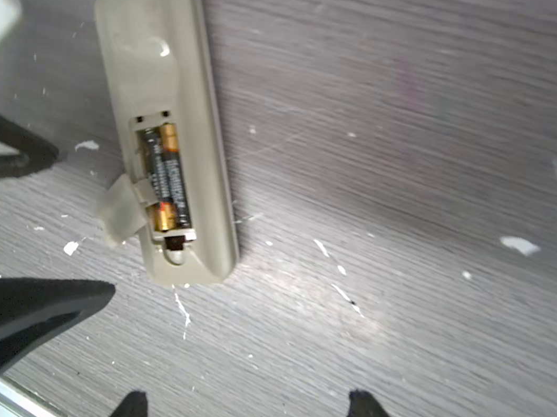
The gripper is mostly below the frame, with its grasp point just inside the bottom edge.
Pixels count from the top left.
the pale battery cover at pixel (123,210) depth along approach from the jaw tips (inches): 4
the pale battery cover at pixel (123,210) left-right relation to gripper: left
